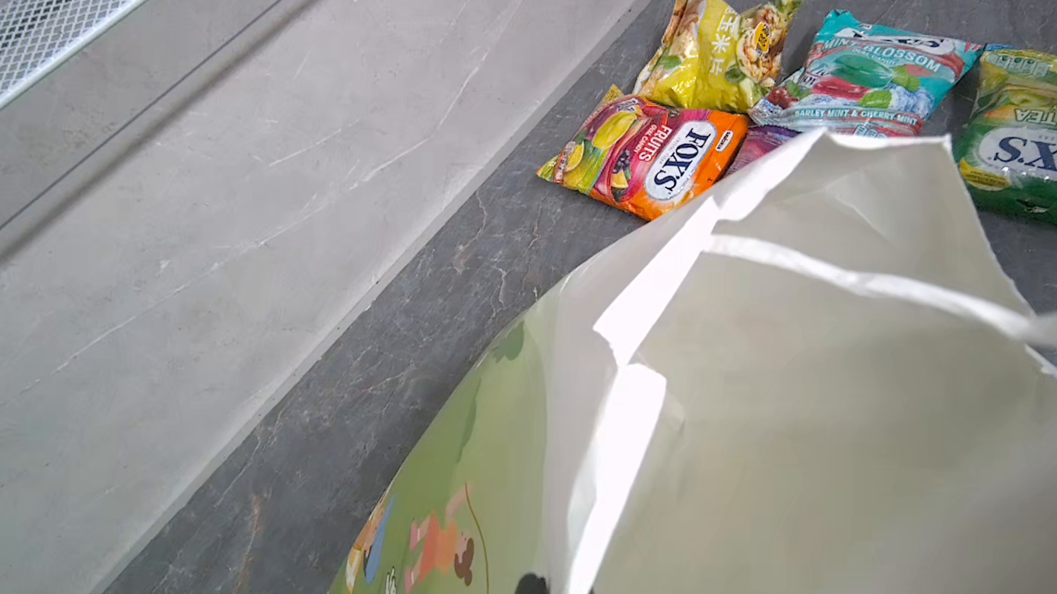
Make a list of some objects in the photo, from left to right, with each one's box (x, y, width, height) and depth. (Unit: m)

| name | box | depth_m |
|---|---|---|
| orange candy bag | [538, 86, 210, 134] | 0.465 |
| teal candy bag | [749, 11, 234, 126] | 0.438 |

